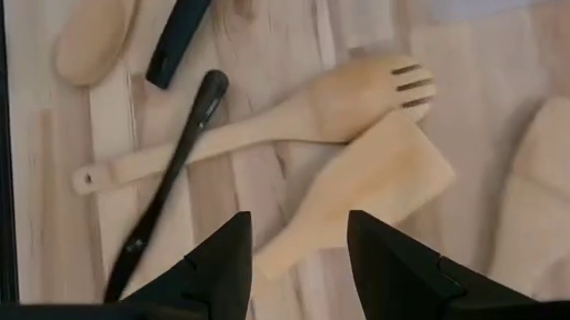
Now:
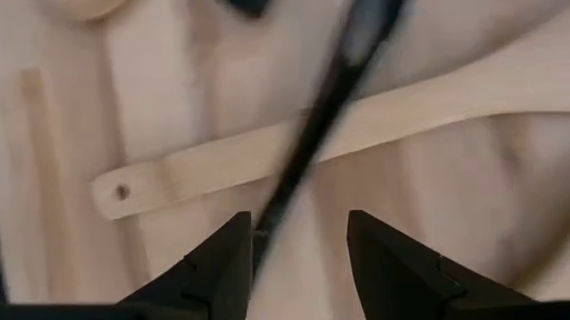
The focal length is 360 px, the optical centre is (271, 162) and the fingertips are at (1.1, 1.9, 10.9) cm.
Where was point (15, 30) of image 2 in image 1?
[40, 88]
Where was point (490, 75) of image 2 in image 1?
[268, 120]
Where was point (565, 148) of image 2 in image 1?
[304, 159]
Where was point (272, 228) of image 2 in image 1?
[163, 198]
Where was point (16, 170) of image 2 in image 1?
[30, 167]
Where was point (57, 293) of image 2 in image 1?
[44, 242]
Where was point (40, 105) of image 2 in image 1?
[49, 130]
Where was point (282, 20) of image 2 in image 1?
[178, 90]
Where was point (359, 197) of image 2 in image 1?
[211, 182]
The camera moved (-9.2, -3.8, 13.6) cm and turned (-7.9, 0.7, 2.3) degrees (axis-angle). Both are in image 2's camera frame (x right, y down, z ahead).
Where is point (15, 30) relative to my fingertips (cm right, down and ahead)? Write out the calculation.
Match in image 1: (40, 88)
Lens distortion: small, but there's too little parallax to triangulate reliably
Estimated depth ≈ 19.7 cm
Right of the camera ≈ -14.2 cm
Down from the camera ≈ -7.3 cm
From the fingertips = (right, down, depth) − fingertips = (-14.2, -7.3, 19.7) − (1.1, 1.9, 10.9) = (-15.3, -9.2, 8.8) cm
Would the fingertips close on that exact spot? no
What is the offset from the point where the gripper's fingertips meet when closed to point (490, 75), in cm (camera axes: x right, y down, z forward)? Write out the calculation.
Match in image 1: (268, 120)
Lens distortion: small
Corrected for the turn = (268, 120) rotated by (7.9, -0.7, -2.3) degrees = (261, 69)
Parallax in x = 261 − 490 = -229 px
Pixels from centre = 261 − 271 = -10 px
Depth = (focal length × move right − pixels from centre × move ahead) ÷ parallax = (360 × (-9.2) − (-10) × 13.6) ÷ (-229) = (-3312 − (-136)) ÷ (-229) = -3176 ÷ (-229) = 13.9 cm
Right of the camera = (x − centre x) × depth ÷ focal length = (490 − 271) × 13.9 ÷ 360 = 8.5 cm
Down from the camera = (y − centre y) × depth ÷ focal length = (75 − 162) × 13.9 ÷ 360 = -3.4 cm
From the fingertips = (right, down, depth) − fingertips = (8.5, -3.4, 13.9) − (1.1, 1.9, 10.9) = (7.4, -5.3, 3.0) cm
Would the fingertips close on that exact spot? no
